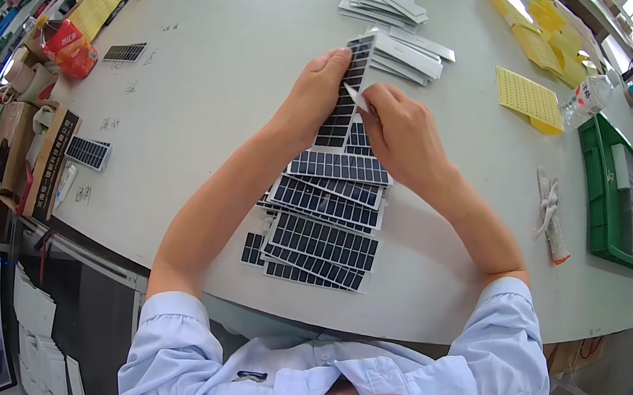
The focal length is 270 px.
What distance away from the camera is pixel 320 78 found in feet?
0.753

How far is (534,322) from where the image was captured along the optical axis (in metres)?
0.180

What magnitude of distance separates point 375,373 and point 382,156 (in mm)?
198

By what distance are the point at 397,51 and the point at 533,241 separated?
404mm

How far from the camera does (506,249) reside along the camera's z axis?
26.3cm

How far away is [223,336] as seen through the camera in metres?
0.516

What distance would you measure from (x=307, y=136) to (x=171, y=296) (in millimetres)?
209

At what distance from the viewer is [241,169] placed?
24.7 cm

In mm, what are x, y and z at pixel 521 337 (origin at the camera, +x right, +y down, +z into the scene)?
(193, 130, 169)

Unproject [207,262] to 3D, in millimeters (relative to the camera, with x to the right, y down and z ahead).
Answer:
(-120, 72, 273)

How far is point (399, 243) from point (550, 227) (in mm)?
318

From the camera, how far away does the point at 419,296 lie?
1.098 ft

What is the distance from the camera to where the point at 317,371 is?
212 mm

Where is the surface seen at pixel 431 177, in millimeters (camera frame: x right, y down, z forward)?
(112, -20, 244)

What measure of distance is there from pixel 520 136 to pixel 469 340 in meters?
0.394

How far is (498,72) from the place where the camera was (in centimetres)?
42.4

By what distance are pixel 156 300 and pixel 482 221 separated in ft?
1.158

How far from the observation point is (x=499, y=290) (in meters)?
0.247
